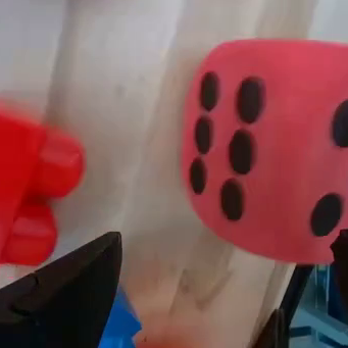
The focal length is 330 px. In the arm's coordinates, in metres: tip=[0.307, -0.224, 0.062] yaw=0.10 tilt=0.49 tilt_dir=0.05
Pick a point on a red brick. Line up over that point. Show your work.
Red brick: at (0, 193)
Where the gripper would land: (149, 178)
Offset right in the image ≈ -0.064 m
Offset up in the image ≈ 0.015 m, after correcting for the viewing angle (in raw pixels, the point is below the landing spot)
Image right, in the arm's axes = (cos(yaw), sin(yaw)) = (cos(0.10), sin(0.10)) = (0.995, 0.100)
Image up, in the arm's axes = (-sin(yaw), cos(yaw)) = (-0.100, 0.995)
Move = offset right * image right + offset up * image up = -0.064 * (0.995, 0.100) + 0.015 * (-0.100, 0.995) = (-0.065, 0.009) m
Goal = tip + move = (0.307, -0.224) + (-0.065, 0.009) = (0.242, -0.215) m
Length of the move = sqrt((-0.065)^2 + 0.009^2) = 0.066 m
Lined up already (within 0.02 m)? 0.066 >= 0.02, so no
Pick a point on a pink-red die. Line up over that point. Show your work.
Pink-red die: at (305, 152)
Where the gripper would land: (149, 178)
Offset right in the image ≈ 0.025 m
Offset up in the image ≈ 0.029 m
Image right, in the arm's axes = (cos(yaw), sin(yaw)) = (cos(0.10), sin(0.10)) = (0.995, 0.100)
Image up, in the arm's axes = (-sin(yaw), cos(yaw)) = (-0.100, 0.995)
Move = offset right * image right + offset up * image up = 0.025 * (0.995, 0.100) + 0.029 * (-0.100, 0.995) = (0.022, 0.031) m
Goal = tip + move = (0.307, -0.224) + (0.022, 0.031) = (0.329, -0.193) m
Length of the move = sqrt(0.022^2 + 0.031^2) = 0.038 m
Lined up already (within 0.02 m)? 0.038 >= 0.02, so no
